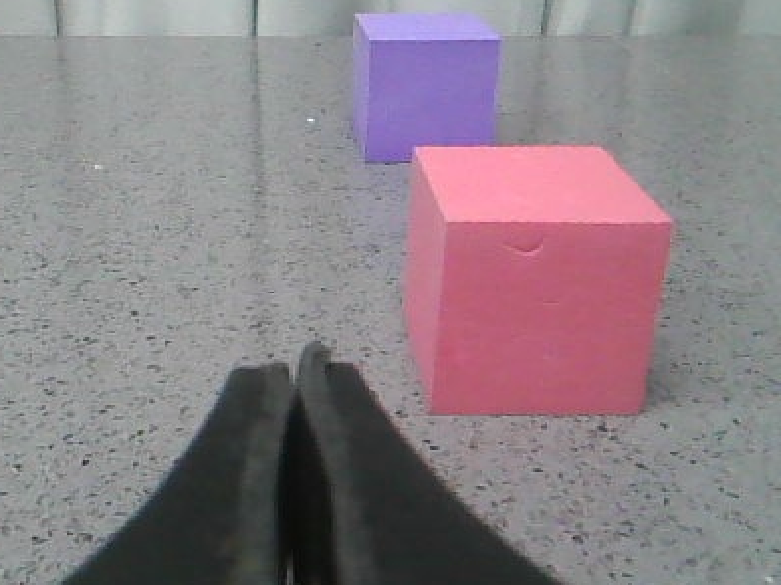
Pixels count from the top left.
[request] Dragging the pink-red cube at pixel [538, 242] to the left in the image: away from the centre or toward the centre?
[reply] toward the centre
[request] If you moved straight from the lens to each object at the same pace, which trip, to the pink-red cube at pixel [538, 242] or the purple cube at pixel [423, 74], would be quicker?
[reply] the pink-red cube
[request] To place a caption next to the pink-red cube at pixel [538, 242] outside the gap between the pink-red cube at pixel [538, 242] and the gripper, should it sit to the left or right of the pink-red cube at pixel [538, 242]?
[reply] right
